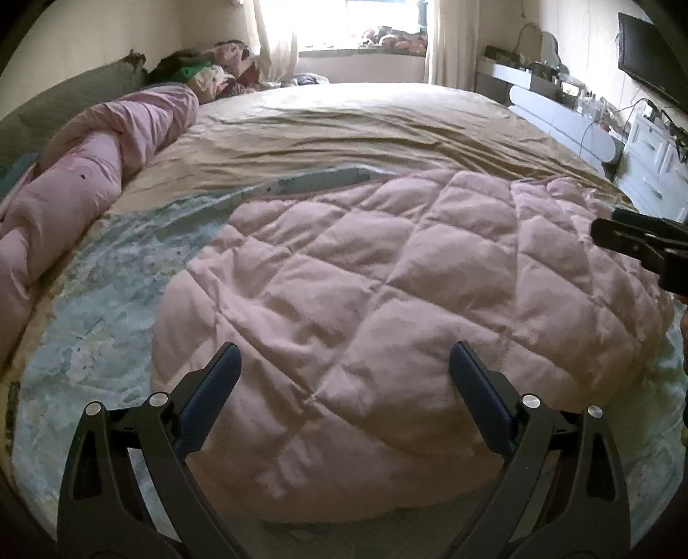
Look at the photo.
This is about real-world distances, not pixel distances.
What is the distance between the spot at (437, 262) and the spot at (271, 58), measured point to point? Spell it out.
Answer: Two hundred forty-seven centimetres.
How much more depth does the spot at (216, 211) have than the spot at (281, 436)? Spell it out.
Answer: Twenty-eight centimetres.
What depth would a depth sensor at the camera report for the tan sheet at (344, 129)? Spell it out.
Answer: Sixty-one centimetres.
